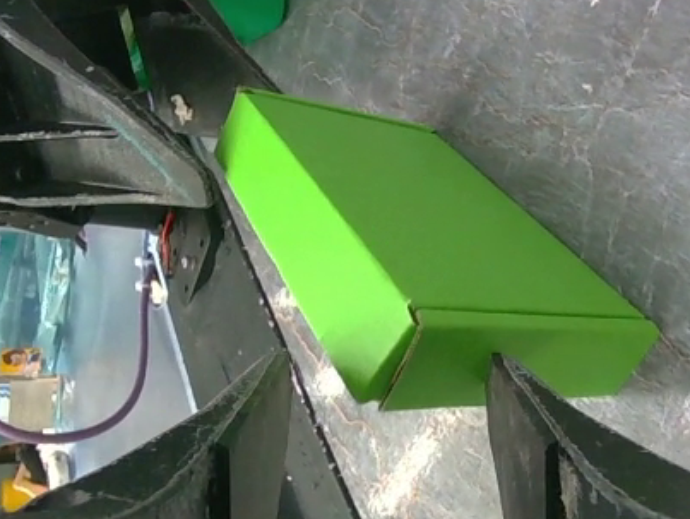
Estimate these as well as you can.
Estimate the distance between the camera and the point at (644, 232).
Answer: 17.8 cm
Camera-to-point at (113, 314) range?
Answer: 68.3 cm
is the point at (600, 501) closer than 10 cm to the camera
(Y/N)
Answer: Y
What depth does the camera see the point at (355, 394) at?
Answer: 14.2 cm
How far apart, point to point, are the point at (600, 501) and the point at (588, 482)?
Answer: 0.7 cm
